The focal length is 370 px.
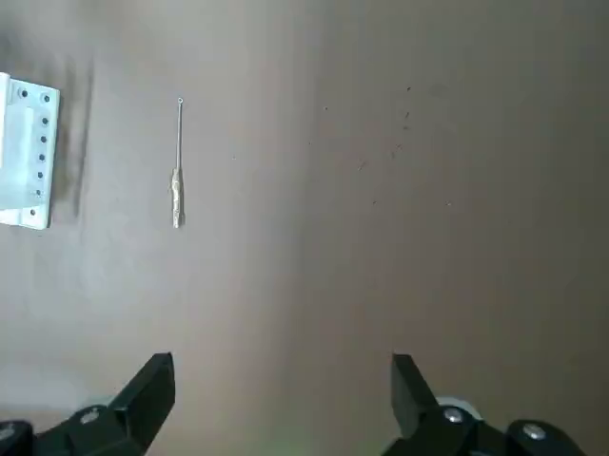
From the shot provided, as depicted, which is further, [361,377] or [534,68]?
[361,377]

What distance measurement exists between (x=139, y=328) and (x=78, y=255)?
15.4 cm

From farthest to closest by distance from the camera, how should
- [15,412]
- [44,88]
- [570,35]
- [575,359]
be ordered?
[15,412]
[575,359]
[44,88]
[570,35]

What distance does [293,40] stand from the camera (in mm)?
525

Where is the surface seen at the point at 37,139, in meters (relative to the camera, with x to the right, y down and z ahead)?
(-0.406, -0.137, 0.553)

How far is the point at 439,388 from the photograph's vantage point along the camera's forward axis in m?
0.605

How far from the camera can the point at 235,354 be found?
610 mm

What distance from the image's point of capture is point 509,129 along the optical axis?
1.751 feet

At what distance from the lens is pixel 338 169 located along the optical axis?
1.815 feet

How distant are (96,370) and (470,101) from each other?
2.426ft

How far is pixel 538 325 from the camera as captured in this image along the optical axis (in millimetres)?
581

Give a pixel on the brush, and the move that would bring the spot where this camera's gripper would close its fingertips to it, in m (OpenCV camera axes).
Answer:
[178, 171], offset (-0.186, -0.144, 0.408)

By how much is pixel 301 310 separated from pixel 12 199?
0.457 meters

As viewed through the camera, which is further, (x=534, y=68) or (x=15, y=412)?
(x=15, y=412)

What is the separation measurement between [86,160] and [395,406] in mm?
599

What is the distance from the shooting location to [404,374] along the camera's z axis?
120 millimetres

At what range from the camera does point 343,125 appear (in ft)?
1.780

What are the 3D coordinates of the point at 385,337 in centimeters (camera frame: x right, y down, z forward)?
(12.9, 17.5, 59.4)
